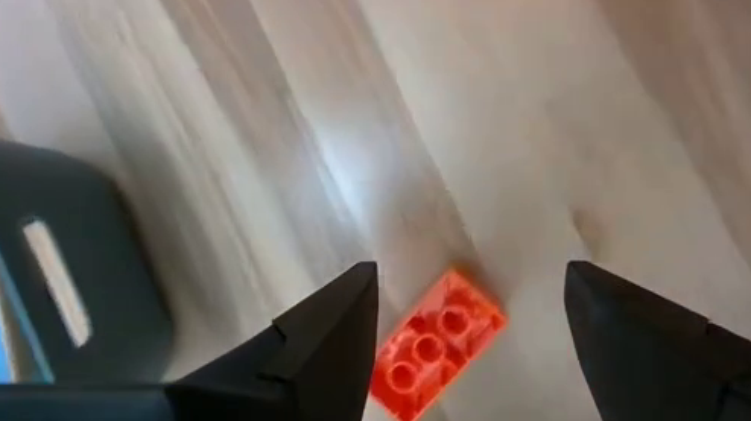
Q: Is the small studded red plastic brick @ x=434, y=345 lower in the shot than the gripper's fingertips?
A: Yes
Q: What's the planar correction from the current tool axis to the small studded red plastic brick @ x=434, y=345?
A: 0.7 centimetres left and 7.0 centimetres down
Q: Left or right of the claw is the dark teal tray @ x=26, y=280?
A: Left
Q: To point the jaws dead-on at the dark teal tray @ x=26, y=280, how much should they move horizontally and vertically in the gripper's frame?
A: 14.6 centimetres left and 2.7 centimetres down
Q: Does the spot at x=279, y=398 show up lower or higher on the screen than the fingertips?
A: Lower
